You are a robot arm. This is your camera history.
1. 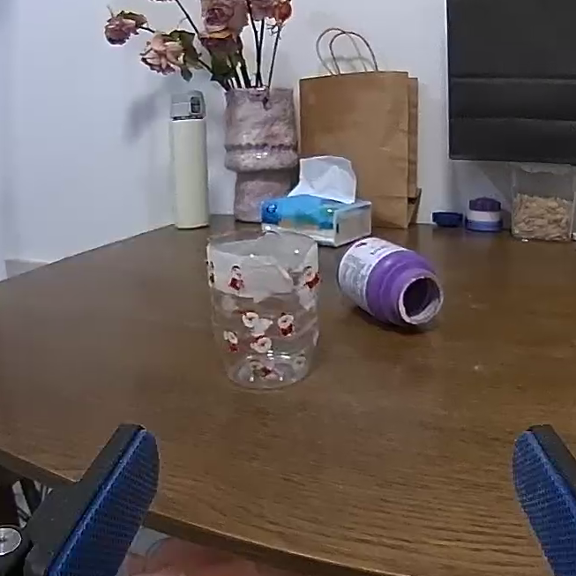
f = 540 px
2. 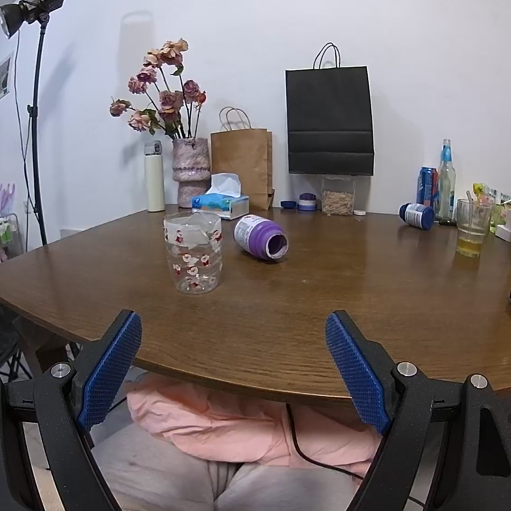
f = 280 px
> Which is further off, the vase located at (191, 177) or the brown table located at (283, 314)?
The vase.
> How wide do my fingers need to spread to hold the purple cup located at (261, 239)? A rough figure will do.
About 6 cm.
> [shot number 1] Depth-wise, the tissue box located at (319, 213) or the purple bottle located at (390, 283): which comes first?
The purple bottle.
